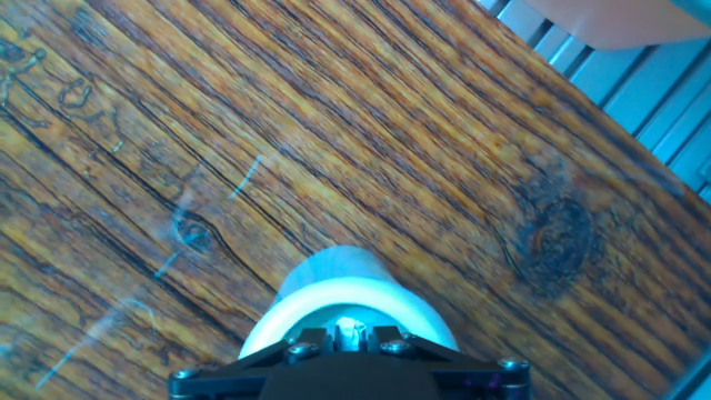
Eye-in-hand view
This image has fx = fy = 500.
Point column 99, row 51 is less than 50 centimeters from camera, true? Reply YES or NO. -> YES
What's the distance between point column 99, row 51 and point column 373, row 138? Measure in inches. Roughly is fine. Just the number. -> 9
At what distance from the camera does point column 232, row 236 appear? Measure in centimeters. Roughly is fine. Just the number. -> 41
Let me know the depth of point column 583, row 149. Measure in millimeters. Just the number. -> 422
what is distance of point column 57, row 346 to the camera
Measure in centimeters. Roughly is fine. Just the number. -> 41
